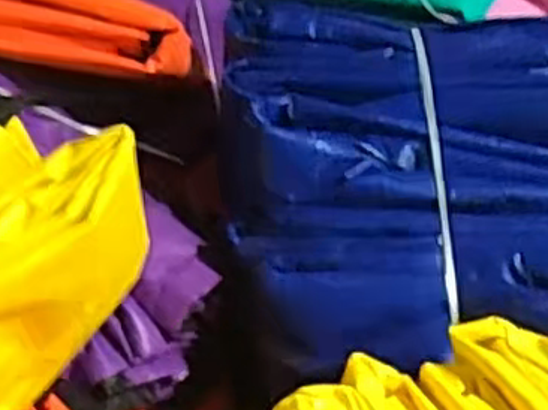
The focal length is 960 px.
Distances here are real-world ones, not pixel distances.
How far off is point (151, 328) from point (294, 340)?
10.6cm

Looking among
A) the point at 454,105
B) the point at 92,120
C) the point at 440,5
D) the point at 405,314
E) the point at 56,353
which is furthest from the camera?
the point at 440,5

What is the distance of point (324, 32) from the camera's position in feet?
2.501

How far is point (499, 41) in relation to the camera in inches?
29.71

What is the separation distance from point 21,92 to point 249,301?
27.4 centimetres

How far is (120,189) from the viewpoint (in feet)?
1.636

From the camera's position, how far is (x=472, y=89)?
726mm

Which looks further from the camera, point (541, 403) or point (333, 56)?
point (333, 56)

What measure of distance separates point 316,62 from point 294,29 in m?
0.042

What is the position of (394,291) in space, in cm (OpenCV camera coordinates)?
(8.1, 5.8, 65.7)

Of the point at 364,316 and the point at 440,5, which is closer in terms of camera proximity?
the point at 364,316

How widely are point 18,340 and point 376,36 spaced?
37.9 cm

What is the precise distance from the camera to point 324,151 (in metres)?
0.685

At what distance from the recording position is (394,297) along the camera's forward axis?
655mm

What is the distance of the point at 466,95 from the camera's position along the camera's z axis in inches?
28.40

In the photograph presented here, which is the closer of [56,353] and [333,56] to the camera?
[56,353]

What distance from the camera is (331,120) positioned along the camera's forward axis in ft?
2.326

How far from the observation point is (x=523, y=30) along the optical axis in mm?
762

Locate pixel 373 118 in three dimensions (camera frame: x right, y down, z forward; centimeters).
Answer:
(7.4, -6.4, 71.2)

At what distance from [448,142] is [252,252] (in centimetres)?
16.2

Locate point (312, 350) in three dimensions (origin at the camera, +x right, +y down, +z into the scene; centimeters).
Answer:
(2.5, 9.8, 65.1)

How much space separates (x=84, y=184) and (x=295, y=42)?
0.312 metres

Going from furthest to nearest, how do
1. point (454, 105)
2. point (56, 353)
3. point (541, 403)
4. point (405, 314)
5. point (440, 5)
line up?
point (440, 5), point (454, 105), point (405, 314), point (56, 353), point (541, 403)
